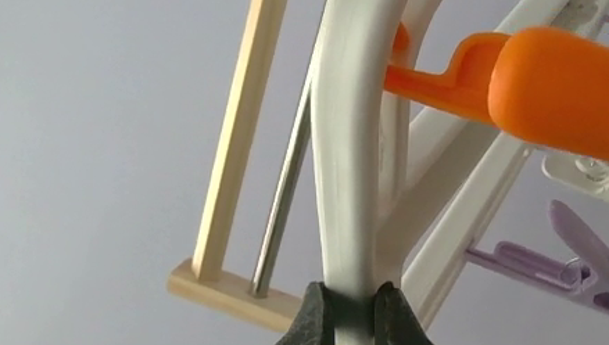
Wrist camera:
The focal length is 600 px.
Input: If I'm looking through this camera, how far away is the point at (111, 286)? Use a full sentence.
Output: The point at (111, 286) has a depth from the camera of 514 mm.
Input: I want to know how far the point at (350, 284) is from the camera. Tell me briefly.
Output: The depth at the point at (350, 284) is 128 mm.
Input: What is the distance between the camera and the point at (143, 287)? Use a full sentence.
Output: The point at (143, 287) lies at roughly 509 mm from the camera.
Input: Check if the point at (479, 7) is closer to camera than the point at (368, 105). Answer yes or no.
Output: No.
Input: Looking at this photo, what's the depth of the point at (136, 115)? Use a full sentence.
Output: In this image, the depth of the point at (136, 115) is roughly 522 mm.
Input: How far away from the viewer does the point at (491, 10) sit? Use a full sentence.
Output: The image puts the point at (491, 10) at a depth of 495 mm.
